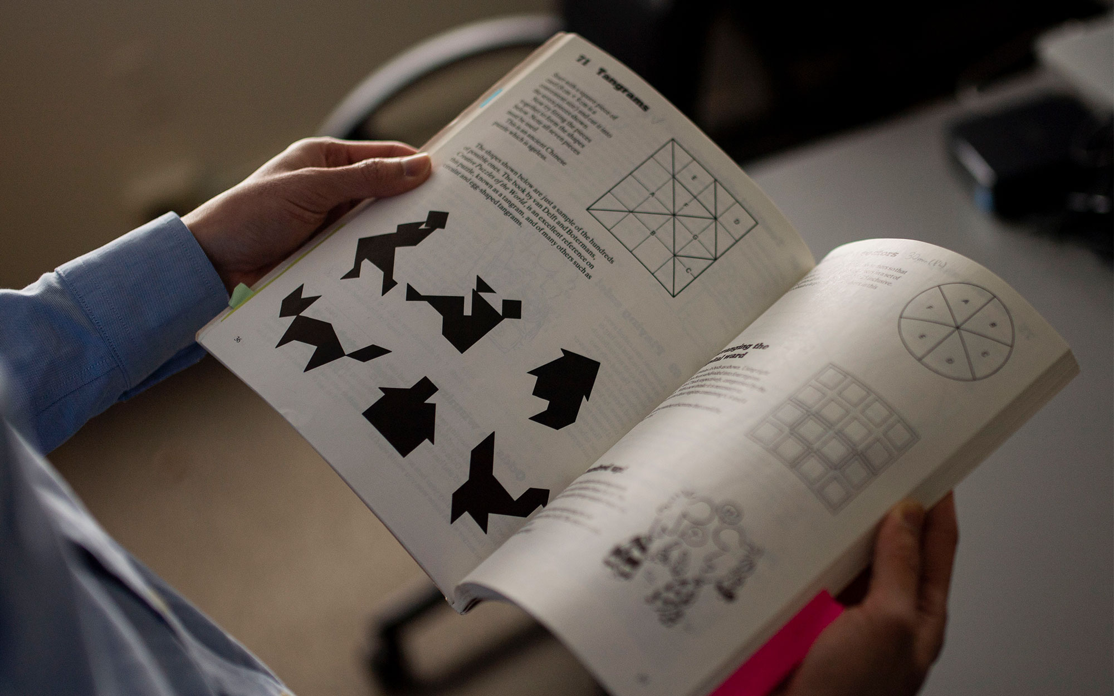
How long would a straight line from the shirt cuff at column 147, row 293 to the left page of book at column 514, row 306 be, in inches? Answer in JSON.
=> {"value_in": 7.0}
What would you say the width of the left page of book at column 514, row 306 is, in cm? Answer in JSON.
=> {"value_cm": 13.5}
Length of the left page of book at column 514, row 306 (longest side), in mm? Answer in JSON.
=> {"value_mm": 214}
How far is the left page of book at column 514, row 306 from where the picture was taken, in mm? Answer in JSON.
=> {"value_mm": 424}
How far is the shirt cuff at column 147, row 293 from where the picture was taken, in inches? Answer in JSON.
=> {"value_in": 18.2}
